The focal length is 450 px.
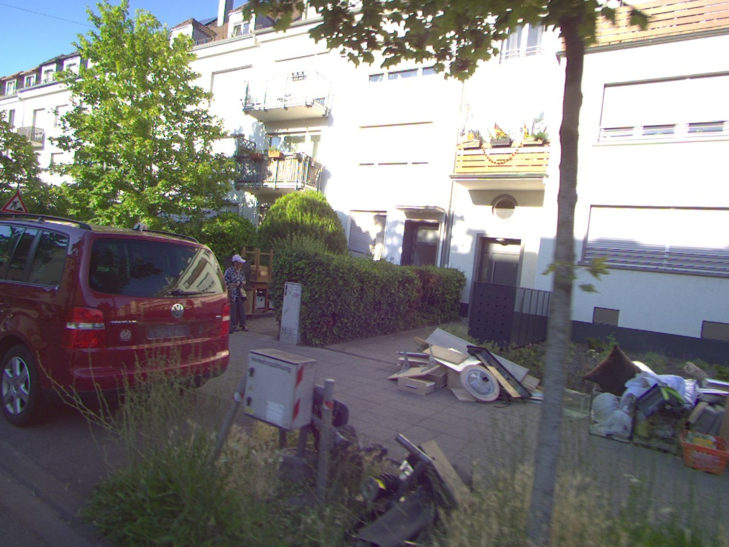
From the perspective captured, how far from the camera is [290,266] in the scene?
8157mm

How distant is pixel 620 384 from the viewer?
5.01 m

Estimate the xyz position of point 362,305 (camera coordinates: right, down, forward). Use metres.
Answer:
(-0.04, 0.59, 8.68)

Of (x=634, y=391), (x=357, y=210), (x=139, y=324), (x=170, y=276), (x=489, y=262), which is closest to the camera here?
(x=139, y=324)

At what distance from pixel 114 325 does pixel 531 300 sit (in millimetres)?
10509

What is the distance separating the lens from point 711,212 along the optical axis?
9972 millimetres

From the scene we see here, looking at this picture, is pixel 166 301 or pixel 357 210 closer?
pixel 166 301

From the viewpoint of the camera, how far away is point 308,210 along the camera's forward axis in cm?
1461

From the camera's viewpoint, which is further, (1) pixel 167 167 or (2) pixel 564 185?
(1) pixel 167 167

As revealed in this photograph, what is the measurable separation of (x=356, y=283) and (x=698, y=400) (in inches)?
210

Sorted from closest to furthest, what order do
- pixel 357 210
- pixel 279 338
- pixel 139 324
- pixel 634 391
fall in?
pixel 139 324, pixel 634 391, pixel 279 338, pixel 357 210

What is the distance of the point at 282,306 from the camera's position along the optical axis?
8379 millimetres

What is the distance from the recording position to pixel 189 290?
4135 millimetres

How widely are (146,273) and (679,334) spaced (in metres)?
11.0

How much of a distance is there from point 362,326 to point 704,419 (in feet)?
19.0

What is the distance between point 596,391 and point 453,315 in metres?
7.31

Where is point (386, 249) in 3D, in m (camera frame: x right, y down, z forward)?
(0.76, -0.83, 15.93)

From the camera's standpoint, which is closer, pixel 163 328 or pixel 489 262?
pixel 163 328

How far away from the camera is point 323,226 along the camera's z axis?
14.7 meters

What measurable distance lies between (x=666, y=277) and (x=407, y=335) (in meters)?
6.16

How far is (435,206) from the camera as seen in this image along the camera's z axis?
1499 cm

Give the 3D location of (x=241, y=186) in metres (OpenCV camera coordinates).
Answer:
(-4.90, -3.35, 18.19)

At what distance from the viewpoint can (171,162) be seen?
48.8 feet
